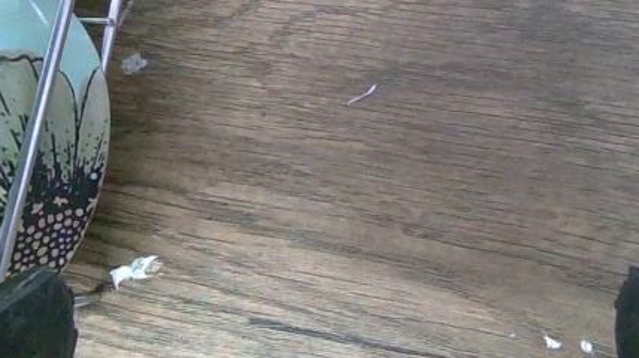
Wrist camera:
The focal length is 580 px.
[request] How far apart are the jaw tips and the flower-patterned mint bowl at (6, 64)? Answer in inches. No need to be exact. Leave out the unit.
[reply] 4
